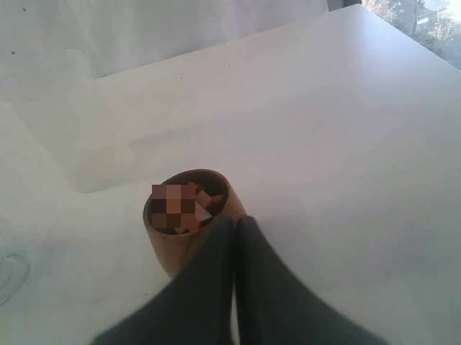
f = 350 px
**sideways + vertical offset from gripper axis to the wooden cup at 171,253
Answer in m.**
0.04 to the left and 0.07 down

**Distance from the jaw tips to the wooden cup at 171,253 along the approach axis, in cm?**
10

